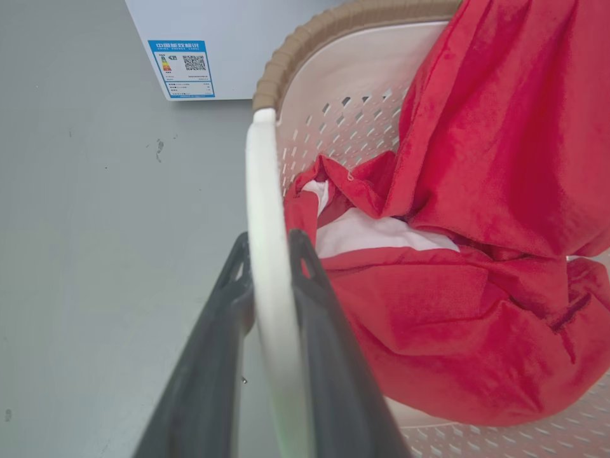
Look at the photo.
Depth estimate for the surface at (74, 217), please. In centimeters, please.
Depth: 44.3 centimeters.
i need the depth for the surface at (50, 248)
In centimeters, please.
The surface at (50, 248) sits about 42.6 centimeters away.
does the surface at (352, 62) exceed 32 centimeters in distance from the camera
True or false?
false
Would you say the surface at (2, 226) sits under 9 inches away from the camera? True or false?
false
